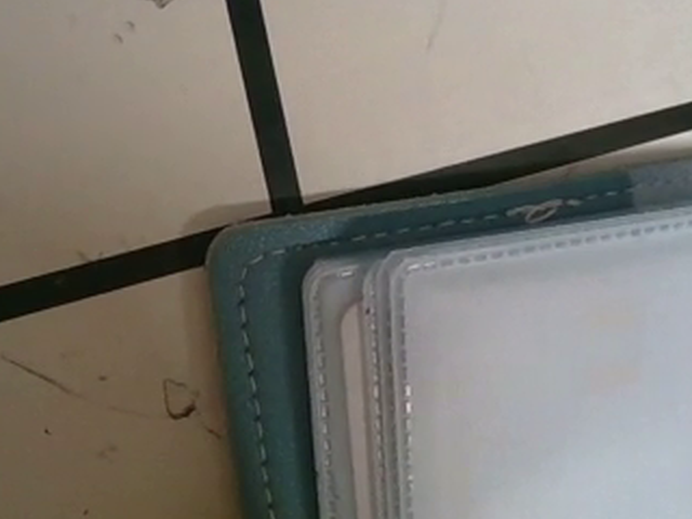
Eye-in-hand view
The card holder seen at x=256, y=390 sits 10.3 centimetres from the camera.
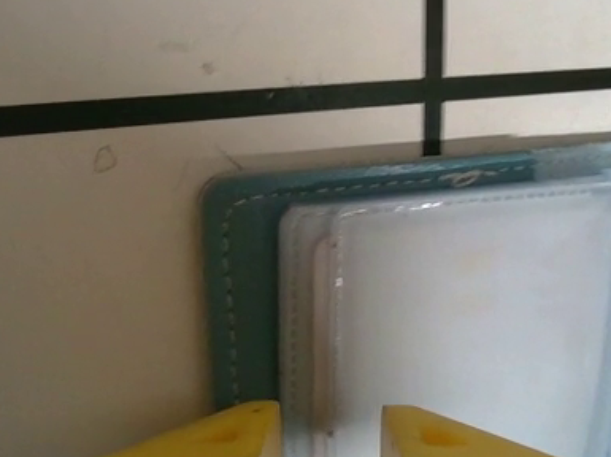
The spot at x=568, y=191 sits 10.6 centimetres from the camera.
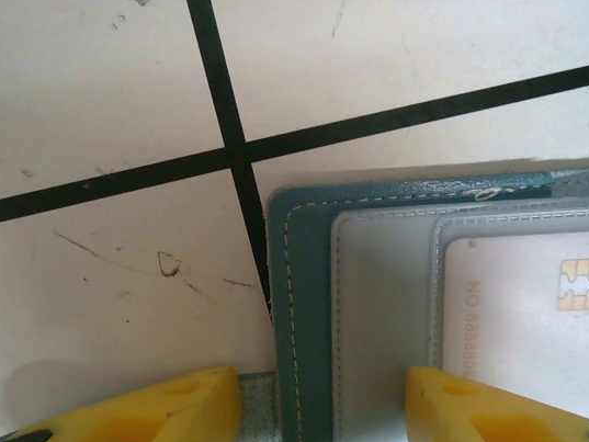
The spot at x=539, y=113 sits 8.6 centimetres from the camera.
